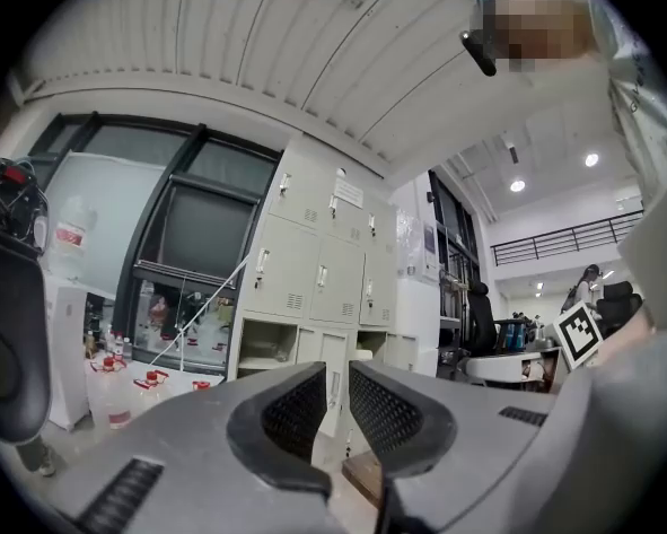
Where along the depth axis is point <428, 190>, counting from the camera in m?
2.73
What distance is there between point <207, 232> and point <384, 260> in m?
1.45
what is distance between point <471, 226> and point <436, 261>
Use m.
4.23
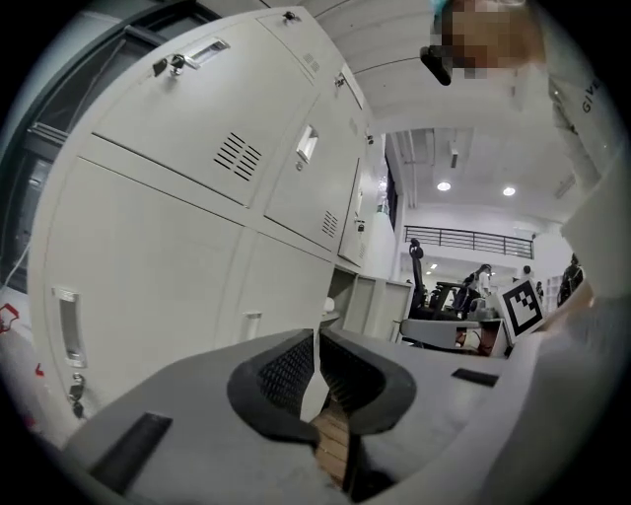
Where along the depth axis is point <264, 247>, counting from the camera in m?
0.27
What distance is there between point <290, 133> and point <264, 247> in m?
0.25
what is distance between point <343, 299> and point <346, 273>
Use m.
0.13
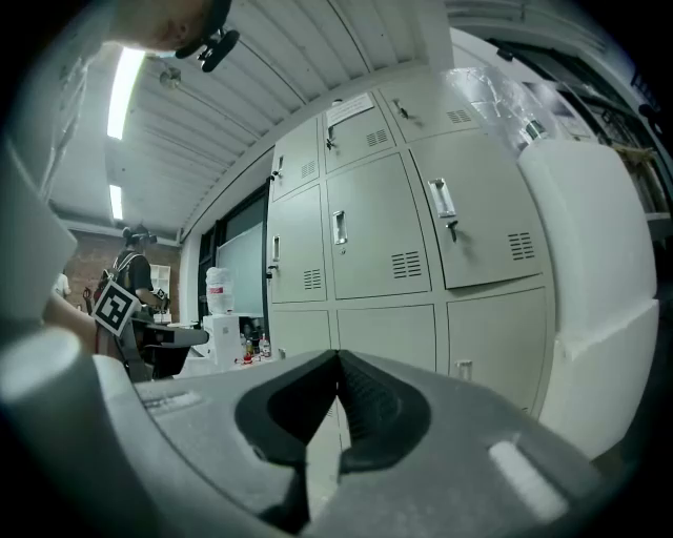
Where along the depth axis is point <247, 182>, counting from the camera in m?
1.94
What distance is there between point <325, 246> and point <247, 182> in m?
2.25
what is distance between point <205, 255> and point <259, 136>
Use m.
2.86
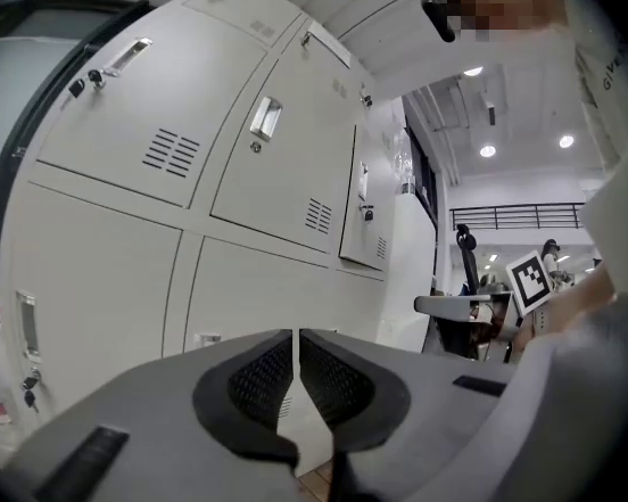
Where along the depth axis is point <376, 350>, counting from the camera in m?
0.08
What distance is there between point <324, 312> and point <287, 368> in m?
0.30
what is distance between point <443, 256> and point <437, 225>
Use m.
0.97
